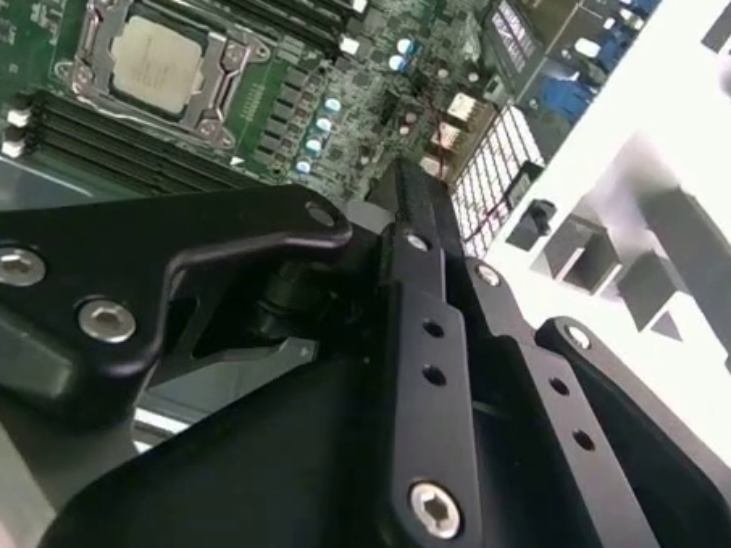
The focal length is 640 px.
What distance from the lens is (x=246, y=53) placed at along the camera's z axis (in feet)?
1.068

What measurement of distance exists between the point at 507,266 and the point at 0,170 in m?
0.301

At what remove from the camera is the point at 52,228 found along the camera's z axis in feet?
0.269

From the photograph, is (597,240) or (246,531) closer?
(246,531)

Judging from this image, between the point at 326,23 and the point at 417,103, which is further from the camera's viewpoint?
the point at 417,103

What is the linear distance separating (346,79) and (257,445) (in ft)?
0.948

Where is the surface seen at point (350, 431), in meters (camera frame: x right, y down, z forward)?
(-0.002, 0.020, 0.083)

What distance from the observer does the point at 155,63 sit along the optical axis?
32.6cm

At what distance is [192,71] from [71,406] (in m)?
0.291

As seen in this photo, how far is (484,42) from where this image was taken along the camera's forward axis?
1.054ft

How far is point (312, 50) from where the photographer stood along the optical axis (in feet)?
1.071

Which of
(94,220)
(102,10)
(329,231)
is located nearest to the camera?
(94,220)

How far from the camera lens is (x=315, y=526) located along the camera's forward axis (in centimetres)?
6.8

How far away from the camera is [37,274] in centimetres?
7.5

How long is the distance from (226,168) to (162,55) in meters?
0.073

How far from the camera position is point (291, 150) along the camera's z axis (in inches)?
14.18

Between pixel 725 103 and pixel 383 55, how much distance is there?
0.634 feet

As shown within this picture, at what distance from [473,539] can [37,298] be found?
5.3 centimetres

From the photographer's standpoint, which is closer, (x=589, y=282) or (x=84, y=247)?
(x=84, y=247)

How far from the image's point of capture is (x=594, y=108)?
184mm

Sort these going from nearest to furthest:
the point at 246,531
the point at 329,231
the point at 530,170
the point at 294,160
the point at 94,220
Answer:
the point at 246,531 < the point at 94,220 < the point at 329,231 < the point at 530,170 < the point at 294,160

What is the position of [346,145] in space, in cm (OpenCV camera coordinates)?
(-1.1, -7.2, 35.7)

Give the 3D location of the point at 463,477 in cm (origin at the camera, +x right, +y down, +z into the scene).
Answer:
(1.1, 2.2, 7.2)
